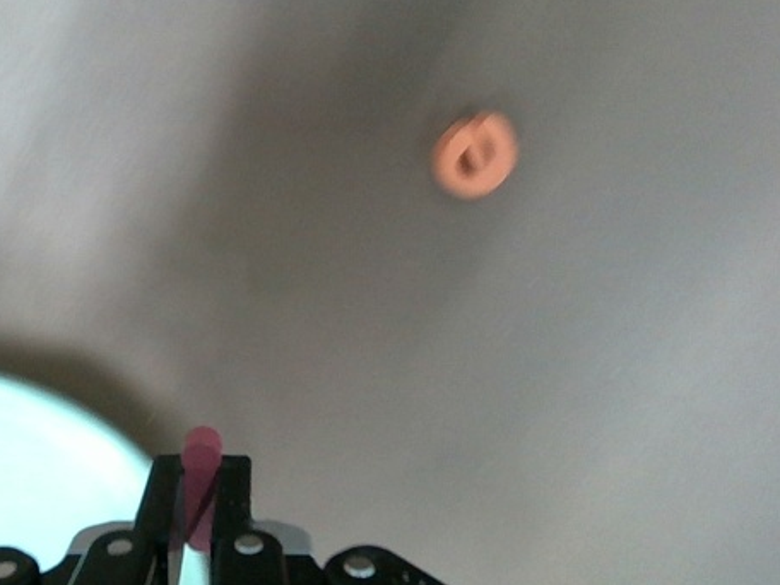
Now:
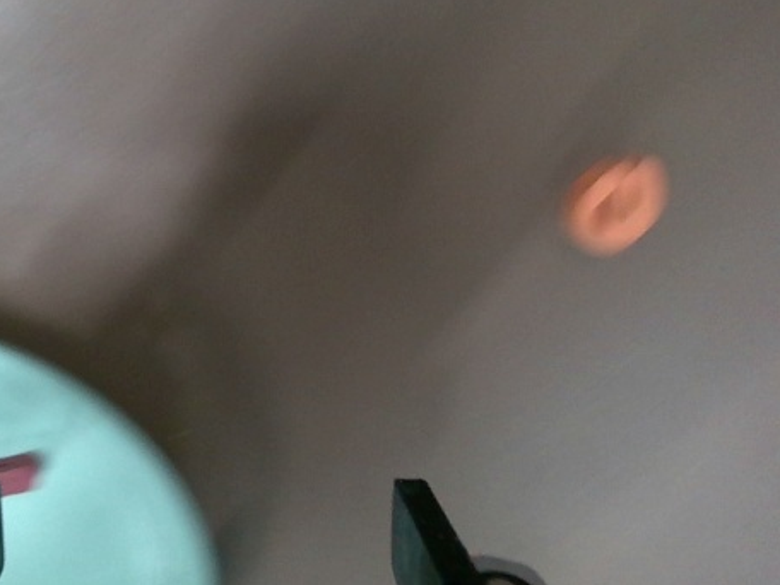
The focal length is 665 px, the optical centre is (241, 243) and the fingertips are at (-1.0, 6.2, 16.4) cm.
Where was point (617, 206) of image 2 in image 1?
[475, 158]
